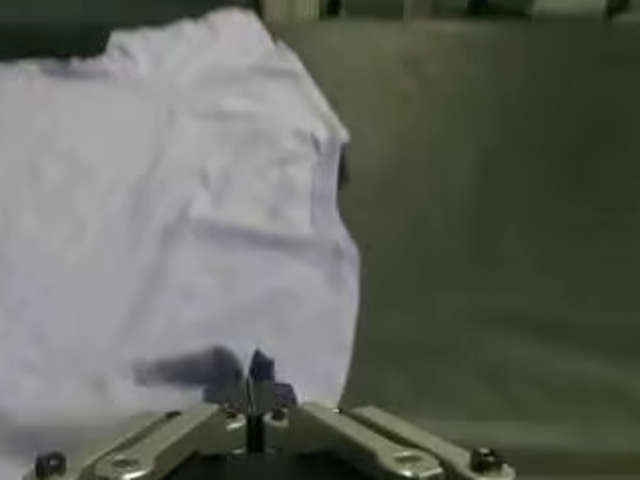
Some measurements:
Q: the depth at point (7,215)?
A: Close to 40.5 cm.
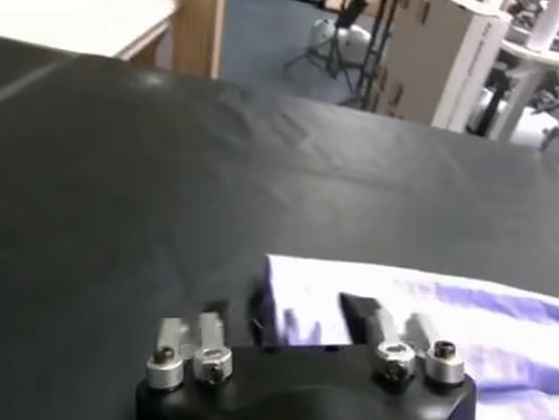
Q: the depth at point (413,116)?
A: Close to 147.9 cm.
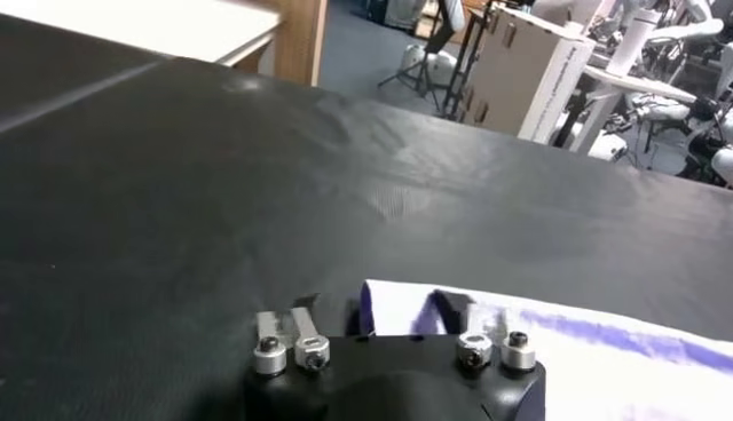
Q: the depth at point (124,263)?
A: Close to 22.2 cm.
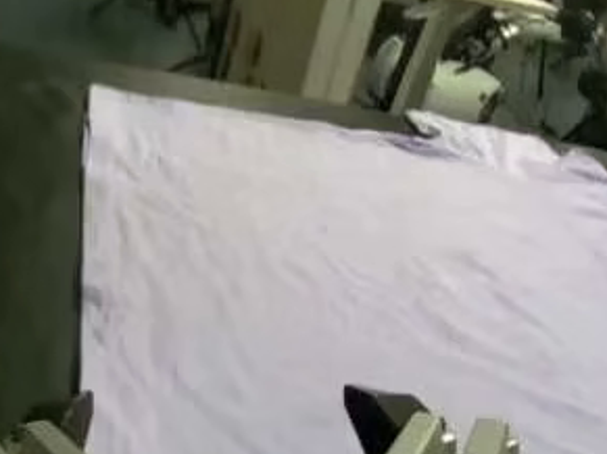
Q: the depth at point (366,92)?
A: Close to 319.5 cm.
